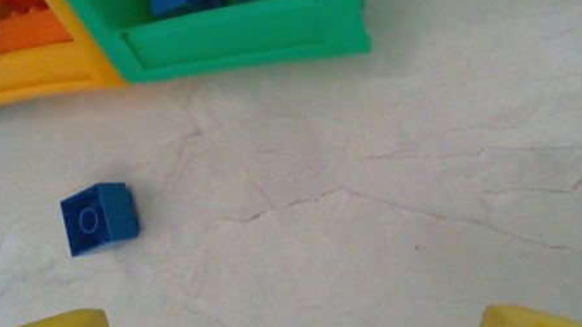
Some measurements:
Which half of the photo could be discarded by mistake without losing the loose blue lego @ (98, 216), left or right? right
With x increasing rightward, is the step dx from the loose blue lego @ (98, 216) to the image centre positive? yes
